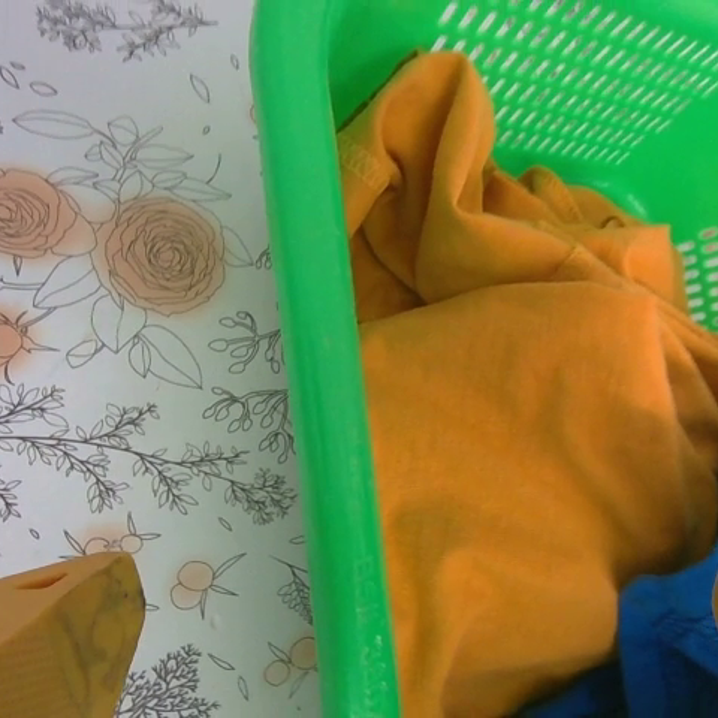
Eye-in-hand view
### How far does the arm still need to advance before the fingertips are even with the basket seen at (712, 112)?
20.4 centimeters

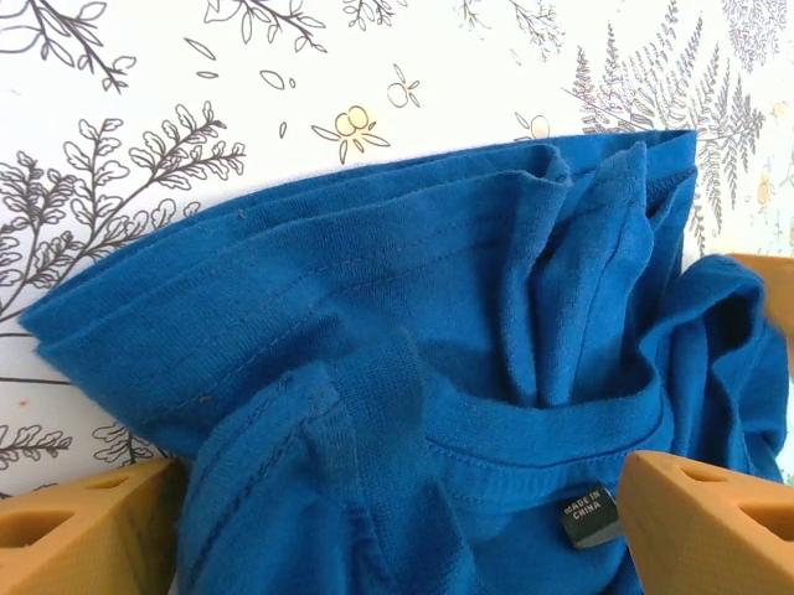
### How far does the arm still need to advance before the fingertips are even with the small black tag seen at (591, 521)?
2.2 centimeters

